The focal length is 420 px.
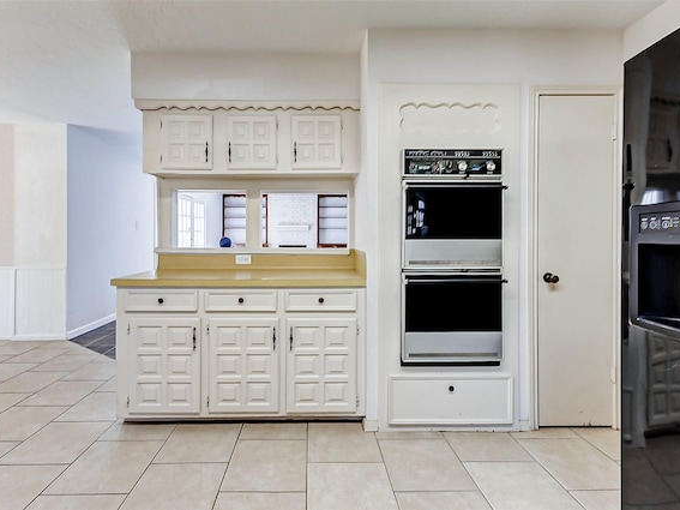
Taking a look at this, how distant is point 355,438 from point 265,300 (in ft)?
3.10

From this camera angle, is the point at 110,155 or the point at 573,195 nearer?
the point at 573,195

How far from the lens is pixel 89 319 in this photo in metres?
5.01

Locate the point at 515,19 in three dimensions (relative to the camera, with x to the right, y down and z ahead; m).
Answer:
(0.98, -1.31, 2.33)

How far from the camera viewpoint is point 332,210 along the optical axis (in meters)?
3.30

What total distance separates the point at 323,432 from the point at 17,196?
4.26 meters

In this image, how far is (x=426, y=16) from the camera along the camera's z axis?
2289 millimetres

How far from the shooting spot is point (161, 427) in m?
2.50

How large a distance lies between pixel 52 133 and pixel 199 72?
2661 millimetres

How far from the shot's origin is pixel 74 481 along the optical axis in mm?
1915

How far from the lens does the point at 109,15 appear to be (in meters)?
2.31

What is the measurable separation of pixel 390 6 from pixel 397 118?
1.86ft

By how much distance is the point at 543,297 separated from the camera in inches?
97.9

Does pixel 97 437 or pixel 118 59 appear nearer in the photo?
pixel 97 437

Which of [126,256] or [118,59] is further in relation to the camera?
[126,256]

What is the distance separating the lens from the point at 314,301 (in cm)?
250

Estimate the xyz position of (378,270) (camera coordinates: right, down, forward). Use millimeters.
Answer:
(226, 92, 2454)

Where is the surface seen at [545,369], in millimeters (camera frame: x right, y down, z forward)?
(1223, 680, 2490)

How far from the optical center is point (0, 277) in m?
4.48

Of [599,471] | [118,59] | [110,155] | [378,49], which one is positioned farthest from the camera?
[110,155]

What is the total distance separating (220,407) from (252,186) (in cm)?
160

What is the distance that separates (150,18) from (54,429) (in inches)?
95.9

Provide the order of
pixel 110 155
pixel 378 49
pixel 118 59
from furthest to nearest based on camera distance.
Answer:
pixel 110 155 > pixel 118 59 > pixel 378 49
